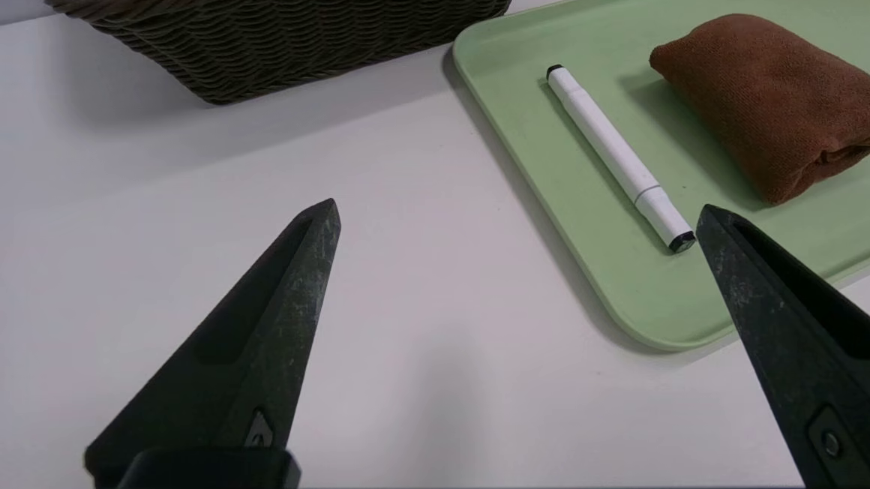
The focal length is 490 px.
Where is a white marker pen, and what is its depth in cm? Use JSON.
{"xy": [638, 182], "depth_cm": 27.0}
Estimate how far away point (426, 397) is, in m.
0.224
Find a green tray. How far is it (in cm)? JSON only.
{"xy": [841, 1], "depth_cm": 39.0}
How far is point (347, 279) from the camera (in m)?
0.257
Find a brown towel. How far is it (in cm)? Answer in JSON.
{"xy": [798, 113], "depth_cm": 25.5}
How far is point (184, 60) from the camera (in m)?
0.277
